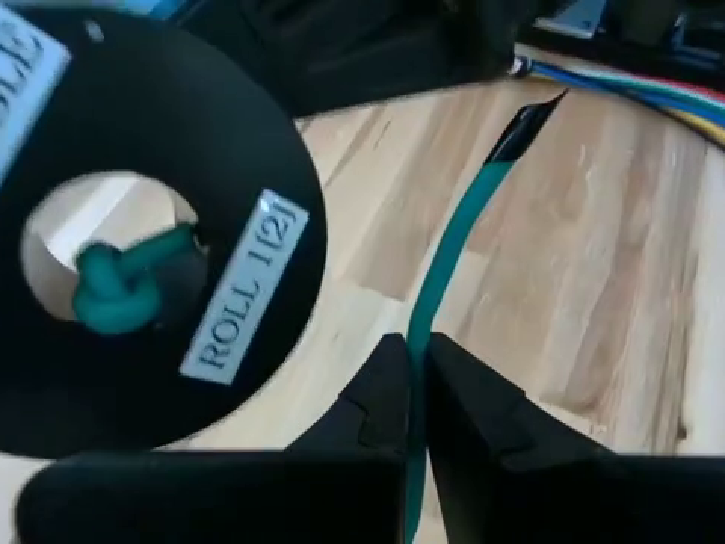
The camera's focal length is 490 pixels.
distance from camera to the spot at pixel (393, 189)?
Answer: 0.355 metres
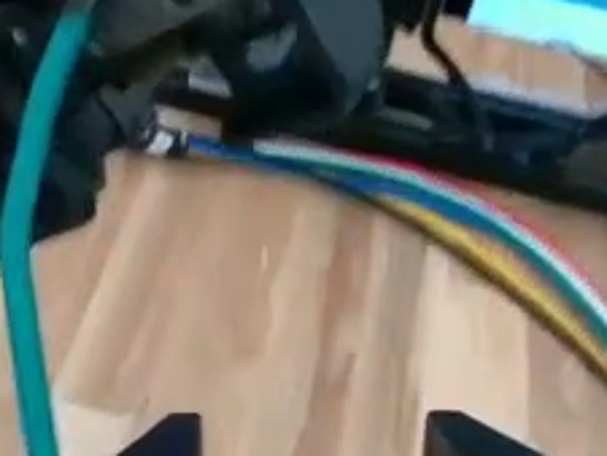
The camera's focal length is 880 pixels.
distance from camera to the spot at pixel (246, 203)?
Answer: 0.499 metres
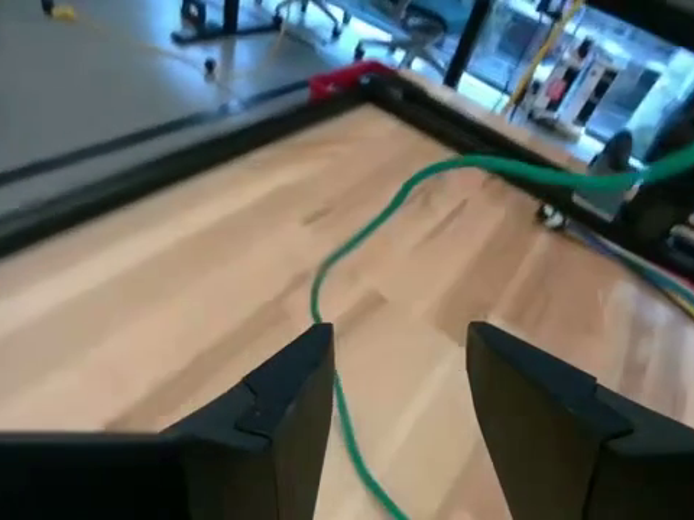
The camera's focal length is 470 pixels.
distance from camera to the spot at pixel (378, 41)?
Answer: 3.164 metres
